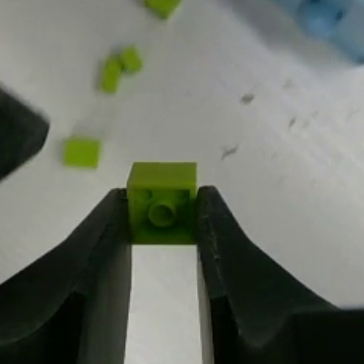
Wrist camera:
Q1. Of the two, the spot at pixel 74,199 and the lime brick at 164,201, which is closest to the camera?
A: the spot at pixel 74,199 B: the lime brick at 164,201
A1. B: the lime brick at 164,201

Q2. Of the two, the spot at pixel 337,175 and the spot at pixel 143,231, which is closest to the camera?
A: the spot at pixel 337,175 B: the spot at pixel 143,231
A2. B: the spot at pixel 143,231

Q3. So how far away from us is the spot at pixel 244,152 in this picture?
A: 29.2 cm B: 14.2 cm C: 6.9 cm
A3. A: 29.2 cm

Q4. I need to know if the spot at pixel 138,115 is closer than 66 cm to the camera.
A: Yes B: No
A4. A: Yes

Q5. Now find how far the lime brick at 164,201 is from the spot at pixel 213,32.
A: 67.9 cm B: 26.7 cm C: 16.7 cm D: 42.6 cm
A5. C: 16.7 cm

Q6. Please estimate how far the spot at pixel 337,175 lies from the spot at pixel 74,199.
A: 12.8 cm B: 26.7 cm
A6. A: 12.8 cm

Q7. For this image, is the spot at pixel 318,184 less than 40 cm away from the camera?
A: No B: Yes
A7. B: Yes

